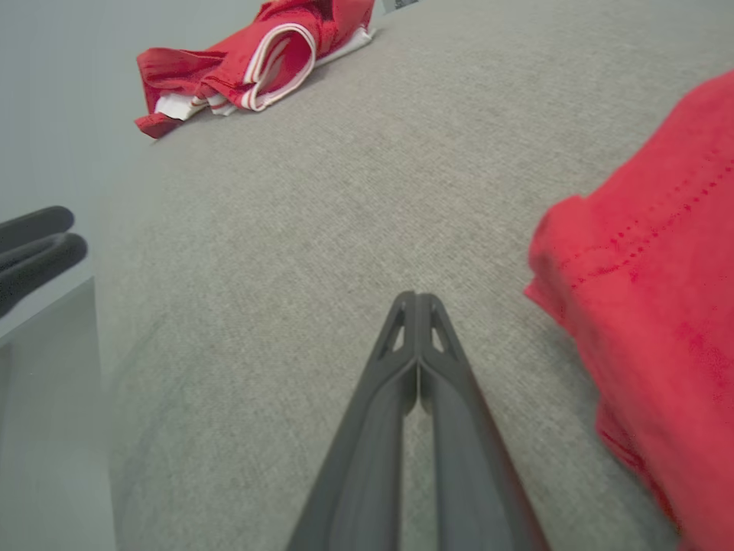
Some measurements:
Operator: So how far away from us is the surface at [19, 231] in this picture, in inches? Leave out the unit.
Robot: 6.3
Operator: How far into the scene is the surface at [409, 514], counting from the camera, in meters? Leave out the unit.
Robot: 0.101
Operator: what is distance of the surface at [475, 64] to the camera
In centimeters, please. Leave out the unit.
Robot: 24.7
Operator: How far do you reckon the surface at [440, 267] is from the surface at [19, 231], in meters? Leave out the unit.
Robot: 0.170
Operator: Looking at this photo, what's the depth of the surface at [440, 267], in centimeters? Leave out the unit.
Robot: 14.7
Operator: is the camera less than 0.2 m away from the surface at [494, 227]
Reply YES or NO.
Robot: YES
